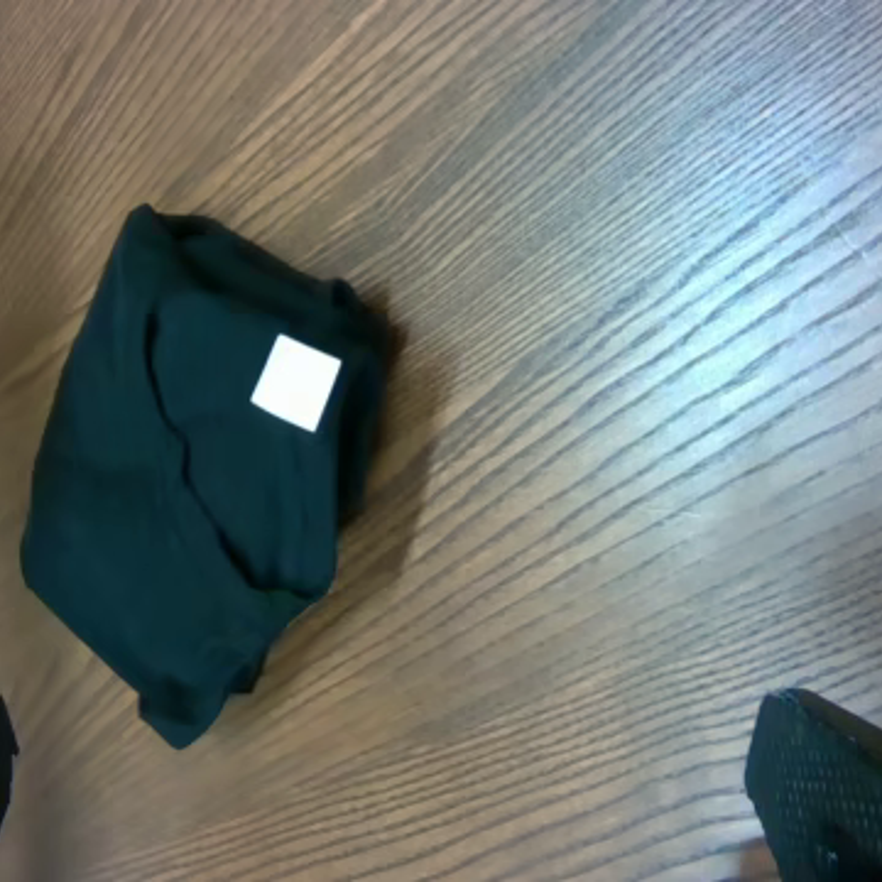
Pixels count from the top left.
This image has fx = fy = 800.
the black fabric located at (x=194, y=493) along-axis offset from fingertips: 25.7 centimetres
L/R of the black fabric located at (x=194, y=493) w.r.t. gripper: left
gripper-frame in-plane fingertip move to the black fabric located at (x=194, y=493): left by 8.9 centimetres and down by 10.8 centimetres
